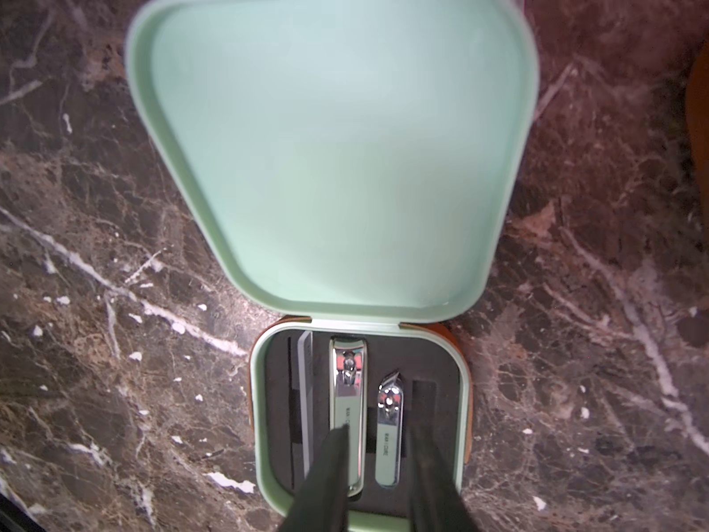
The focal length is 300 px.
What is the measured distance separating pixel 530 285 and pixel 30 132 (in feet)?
0.919

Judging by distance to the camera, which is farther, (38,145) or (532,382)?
(38,145)

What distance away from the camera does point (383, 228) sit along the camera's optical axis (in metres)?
0.107

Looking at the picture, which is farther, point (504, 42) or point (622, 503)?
point (622, 503)

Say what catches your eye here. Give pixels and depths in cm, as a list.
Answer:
- small clipper (389, 428): 14.8 cm
- large clipper (347, 391): 14.7 cm
- grey file (305, 391): 15.2 cm

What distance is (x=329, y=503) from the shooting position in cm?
6.3

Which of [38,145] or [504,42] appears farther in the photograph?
[38,145]

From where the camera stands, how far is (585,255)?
0.132m

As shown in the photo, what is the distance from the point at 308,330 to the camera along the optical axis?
0.149 m

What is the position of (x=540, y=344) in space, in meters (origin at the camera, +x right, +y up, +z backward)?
(0.093, -0.037, -0.142)

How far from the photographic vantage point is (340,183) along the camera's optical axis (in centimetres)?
9.9

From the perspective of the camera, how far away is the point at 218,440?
188 millimetres

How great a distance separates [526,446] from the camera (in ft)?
0.493

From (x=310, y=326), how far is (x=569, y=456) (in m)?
0.149

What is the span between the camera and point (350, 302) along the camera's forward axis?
13.8cm

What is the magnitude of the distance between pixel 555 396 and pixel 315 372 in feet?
0.403

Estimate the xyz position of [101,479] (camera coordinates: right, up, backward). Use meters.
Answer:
(-0.171, -0.136, -0.211)

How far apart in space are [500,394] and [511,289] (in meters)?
0.053
